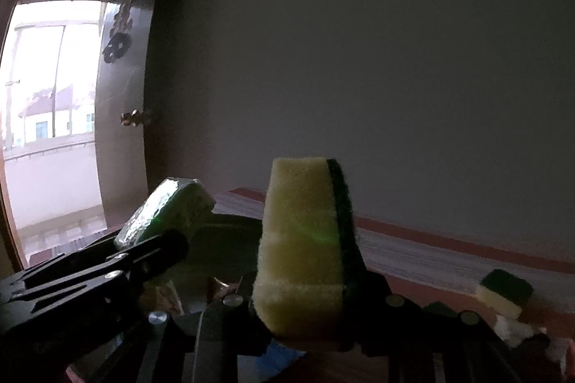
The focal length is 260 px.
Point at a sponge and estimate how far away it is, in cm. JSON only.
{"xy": [311, 266], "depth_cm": 7.9}
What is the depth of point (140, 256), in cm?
12.3
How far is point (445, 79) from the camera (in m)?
0.380
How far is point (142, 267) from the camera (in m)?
0.119
